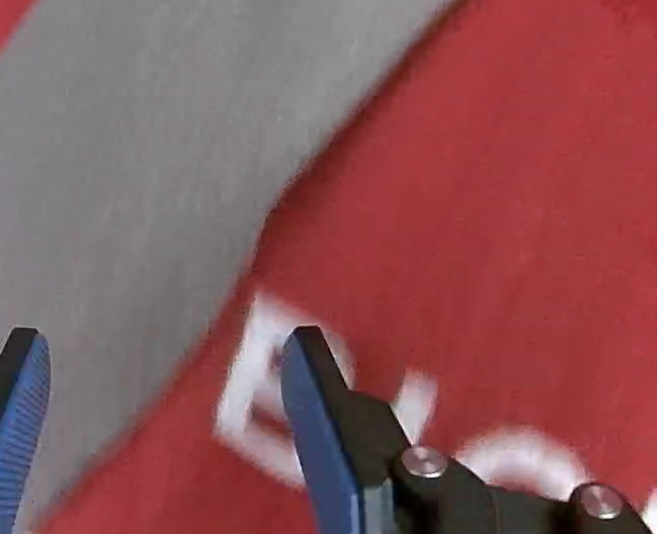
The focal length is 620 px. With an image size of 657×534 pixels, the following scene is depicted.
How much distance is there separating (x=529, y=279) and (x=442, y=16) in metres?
0.063

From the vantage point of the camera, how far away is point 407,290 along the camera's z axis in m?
0.144

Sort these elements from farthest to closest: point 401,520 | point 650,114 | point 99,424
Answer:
point 99,424 → point 650,114 → point 401,520

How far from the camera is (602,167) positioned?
0.413 ft

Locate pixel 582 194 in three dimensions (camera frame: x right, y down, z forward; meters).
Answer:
(0.056, -0.014, 0.128)

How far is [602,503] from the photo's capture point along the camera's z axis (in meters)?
0.082

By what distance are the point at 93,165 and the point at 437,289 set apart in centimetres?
11.1

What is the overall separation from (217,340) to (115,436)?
0.168 ft

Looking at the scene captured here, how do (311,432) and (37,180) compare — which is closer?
(311,432)

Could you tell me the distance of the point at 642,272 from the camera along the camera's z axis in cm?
12.4

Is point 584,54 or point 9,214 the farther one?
point 9,214

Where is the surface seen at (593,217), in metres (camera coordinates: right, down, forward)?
(0.058, -0.009, 0.128)

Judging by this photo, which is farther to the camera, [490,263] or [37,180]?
[37,180]

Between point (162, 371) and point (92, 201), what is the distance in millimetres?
58

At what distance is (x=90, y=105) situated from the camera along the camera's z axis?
0.597ft

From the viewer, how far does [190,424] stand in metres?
0.170

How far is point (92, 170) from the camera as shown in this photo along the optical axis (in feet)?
0.599

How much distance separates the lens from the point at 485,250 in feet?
0.449

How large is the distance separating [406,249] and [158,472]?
9.9 centimetres

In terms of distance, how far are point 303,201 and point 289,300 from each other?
0.081 feet

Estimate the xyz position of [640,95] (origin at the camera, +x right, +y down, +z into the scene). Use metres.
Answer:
(0.071, -0.034, 0.122)

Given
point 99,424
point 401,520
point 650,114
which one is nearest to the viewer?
point 401,520

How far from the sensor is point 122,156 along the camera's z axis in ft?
0.577
